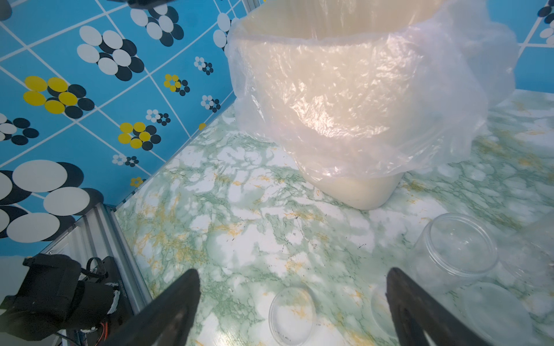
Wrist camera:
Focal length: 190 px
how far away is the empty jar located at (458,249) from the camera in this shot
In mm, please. 182
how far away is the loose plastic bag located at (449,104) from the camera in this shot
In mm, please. 125
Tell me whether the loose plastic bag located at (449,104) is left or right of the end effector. right
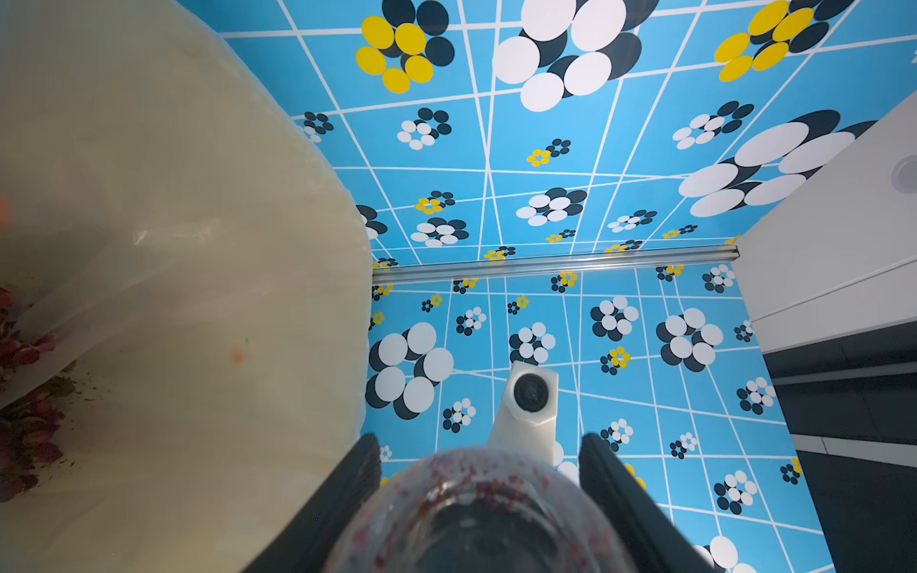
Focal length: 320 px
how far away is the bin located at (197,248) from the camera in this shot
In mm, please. 214
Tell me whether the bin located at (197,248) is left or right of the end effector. left
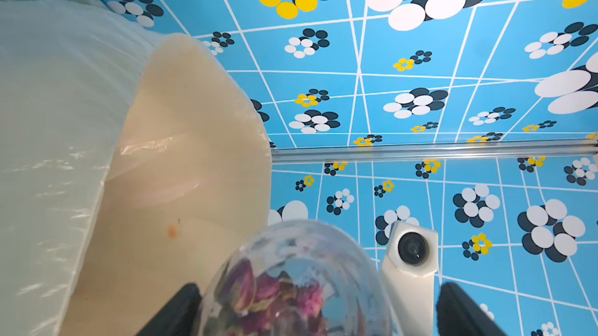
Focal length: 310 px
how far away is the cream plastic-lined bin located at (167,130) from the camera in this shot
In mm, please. 265
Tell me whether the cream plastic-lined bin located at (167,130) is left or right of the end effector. left
